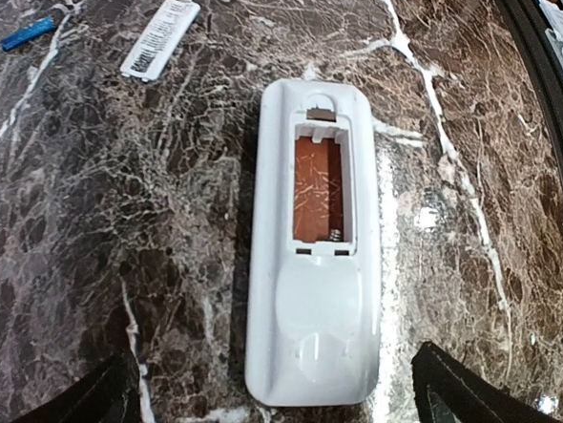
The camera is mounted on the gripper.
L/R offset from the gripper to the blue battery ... Left: 0.15 m.
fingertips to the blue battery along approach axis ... 0.13 m.
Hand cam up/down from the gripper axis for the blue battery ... Up.
